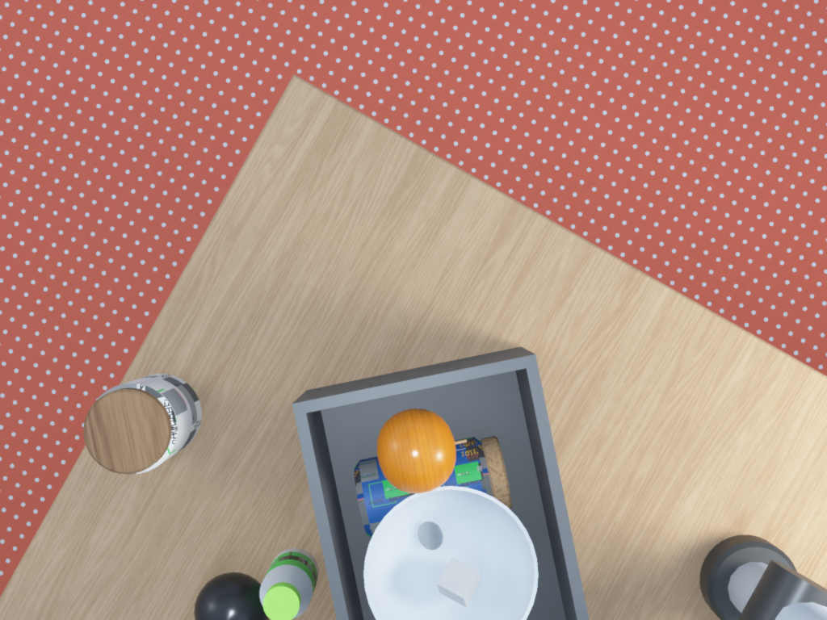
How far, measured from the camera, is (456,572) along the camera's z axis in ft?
3.02

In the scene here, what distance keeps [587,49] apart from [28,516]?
121.3cm

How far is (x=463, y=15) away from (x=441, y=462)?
113.8cm

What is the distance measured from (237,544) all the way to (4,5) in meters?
1.21

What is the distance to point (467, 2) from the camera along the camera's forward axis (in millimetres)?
1845

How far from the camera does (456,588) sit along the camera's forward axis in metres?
0.91

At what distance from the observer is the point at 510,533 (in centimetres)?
93.4

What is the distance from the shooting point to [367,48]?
1846mm

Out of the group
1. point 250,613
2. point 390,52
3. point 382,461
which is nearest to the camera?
point 382,461

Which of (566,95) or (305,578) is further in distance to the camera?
(566,95)

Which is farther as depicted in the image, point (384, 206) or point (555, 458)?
point (384, 206)

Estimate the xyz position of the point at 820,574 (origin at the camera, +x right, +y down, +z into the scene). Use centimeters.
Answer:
(37.3, 24.2, 102.0)

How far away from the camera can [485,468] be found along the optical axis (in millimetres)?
948

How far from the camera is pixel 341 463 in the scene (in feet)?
3.33

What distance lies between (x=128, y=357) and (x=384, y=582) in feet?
3.40

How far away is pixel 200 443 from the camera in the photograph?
1017 millimetres

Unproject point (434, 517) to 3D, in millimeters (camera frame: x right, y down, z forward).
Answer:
(18, 177, 948)
